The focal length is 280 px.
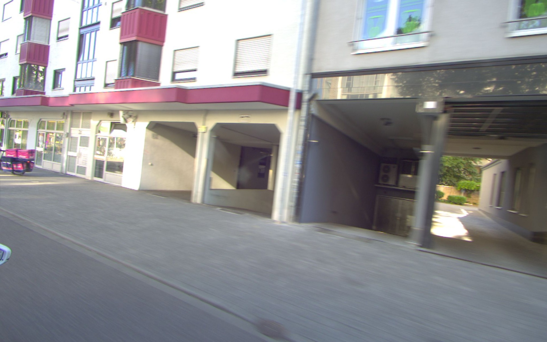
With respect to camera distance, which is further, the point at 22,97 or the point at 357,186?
the point at 22,97

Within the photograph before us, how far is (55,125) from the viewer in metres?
16.4

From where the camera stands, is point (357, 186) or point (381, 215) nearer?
point (357, 186)

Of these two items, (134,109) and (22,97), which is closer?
(134,109)

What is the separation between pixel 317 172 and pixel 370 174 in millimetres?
8194

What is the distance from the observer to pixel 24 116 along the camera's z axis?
60.6 ft

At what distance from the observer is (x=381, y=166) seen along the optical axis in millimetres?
18184

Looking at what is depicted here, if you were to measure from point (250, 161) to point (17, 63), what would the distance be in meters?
17.1

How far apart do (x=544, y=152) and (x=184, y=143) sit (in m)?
14.9

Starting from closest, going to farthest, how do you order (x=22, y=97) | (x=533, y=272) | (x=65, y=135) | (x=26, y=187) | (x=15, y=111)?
(x=533, y=272)
(x=26, y=187)
(x=65, y=135)
(x=22, y=97)
(x=15, y=111)

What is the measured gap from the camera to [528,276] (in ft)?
18.4

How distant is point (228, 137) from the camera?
14403 millimetres

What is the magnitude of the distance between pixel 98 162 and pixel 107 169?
0.60 m

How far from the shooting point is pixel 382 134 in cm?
1335

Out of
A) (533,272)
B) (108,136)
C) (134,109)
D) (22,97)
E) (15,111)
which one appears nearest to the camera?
(533,272)

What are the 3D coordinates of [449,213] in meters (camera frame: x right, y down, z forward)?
(11.81, 2.25, 18.97)

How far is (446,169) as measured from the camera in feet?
125

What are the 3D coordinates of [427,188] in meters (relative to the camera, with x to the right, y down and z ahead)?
(4.38, 0.27, 8.05)

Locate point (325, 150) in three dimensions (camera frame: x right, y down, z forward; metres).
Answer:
(1.78, -0.94, 9.77)

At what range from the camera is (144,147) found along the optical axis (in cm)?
1222

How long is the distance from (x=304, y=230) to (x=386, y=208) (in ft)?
42.2

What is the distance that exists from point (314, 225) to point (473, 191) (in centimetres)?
4034

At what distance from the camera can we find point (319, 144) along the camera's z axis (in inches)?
362
